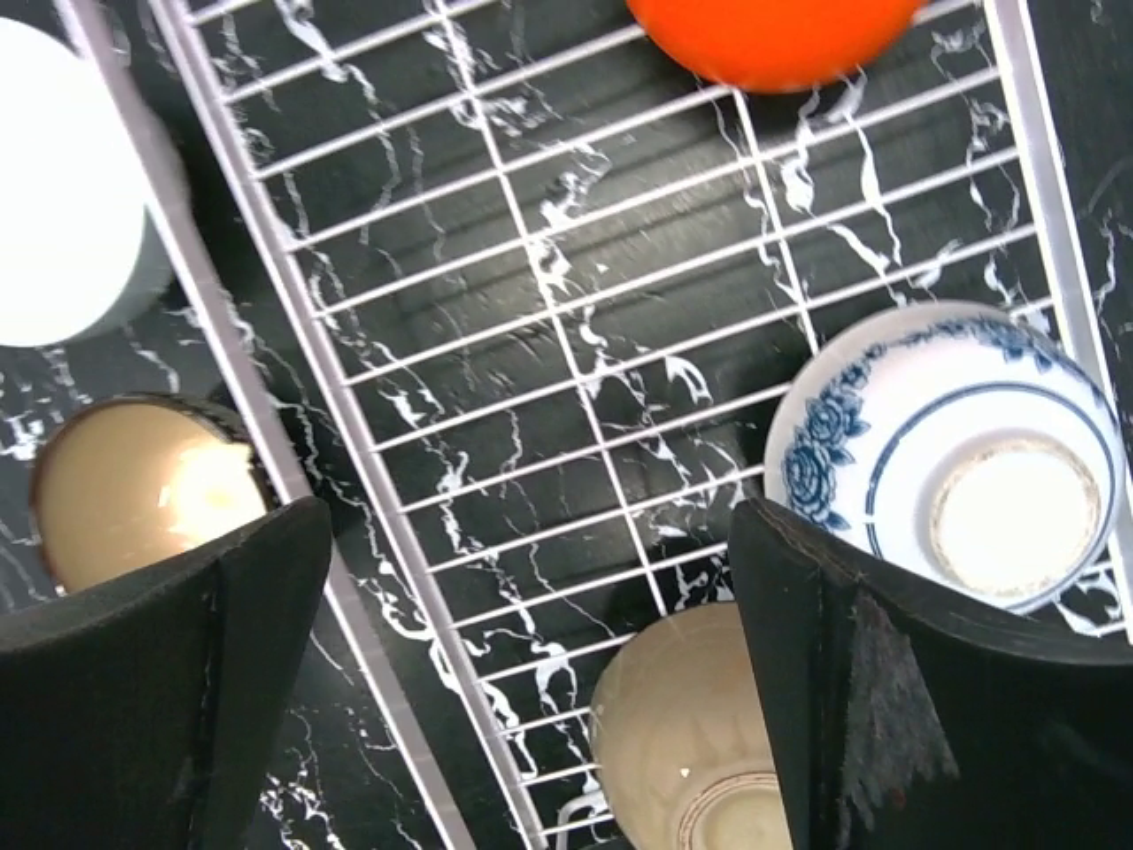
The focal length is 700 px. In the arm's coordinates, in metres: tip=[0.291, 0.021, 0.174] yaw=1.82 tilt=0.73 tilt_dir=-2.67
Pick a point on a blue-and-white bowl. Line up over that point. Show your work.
Blue-and-white bowl: pixel (942, 438)
Where the gripper would land: (608, 406)
Gap right in the picture ≈ 0.107 m
Gap up in the picture ≈ 0.006 m, after correcting for the viewing angle (in raw pixels, the point is below the landing spot)
Picture right, in the arm's axes = (cos(yaw), sin(yaw)) = (cos(1.82), sin(1.82)) = (-0.247, 0.969)
Picture up, in the arm's axes = (-sin(yaw), cos(yaw)) = (-0.969, -0.247)
Move = gap right × picture right + gap up × picture up = 0.107 × (-0.247, 0.969) + 0.006 × (-0.969, -0.247) = (-0.032, 0.102) m
New position = tip + move = (0.291, 0.021) + (-0.032, 0.102) = (0.259, 0.123) m
Length of the move = √((-0.032)² + 0.102²) = 0.107 m
Lined up before moving (within 0.02 m)? 0.107 ≥ 0.02, so no
